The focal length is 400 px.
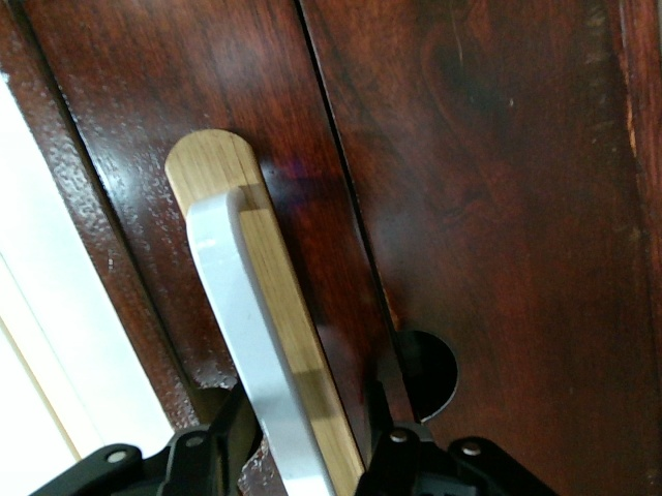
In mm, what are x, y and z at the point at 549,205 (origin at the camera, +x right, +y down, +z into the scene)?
(78, -18, 144)

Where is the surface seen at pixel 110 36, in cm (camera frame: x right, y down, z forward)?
(-7.0, -6.8, 12.5)

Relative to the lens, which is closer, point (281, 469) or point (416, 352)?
point (281, 469)

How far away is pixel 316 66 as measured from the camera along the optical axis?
13.0cm

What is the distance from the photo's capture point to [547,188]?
0.468 feet

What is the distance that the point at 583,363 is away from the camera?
161 millimetres

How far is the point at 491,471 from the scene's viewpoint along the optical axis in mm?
96

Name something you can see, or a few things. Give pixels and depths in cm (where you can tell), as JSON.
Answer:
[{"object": "light wood strip", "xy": [274, 309]}, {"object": "handle", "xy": [253, 350], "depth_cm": 11.8}]

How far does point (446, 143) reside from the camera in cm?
13.7

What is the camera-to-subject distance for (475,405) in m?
0.163

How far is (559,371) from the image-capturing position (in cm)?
16.1

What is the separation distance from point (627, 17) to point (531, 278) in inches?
3.58

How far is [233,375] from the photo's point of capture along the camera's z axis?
0.517 feet

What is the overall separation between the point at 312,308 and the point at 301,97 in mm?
74

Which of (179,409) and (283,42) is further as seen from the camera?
(179,409)

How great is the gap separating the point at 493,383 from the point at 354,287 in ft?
0.231

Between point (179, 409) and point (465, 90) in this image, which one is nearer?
point (465, 90)
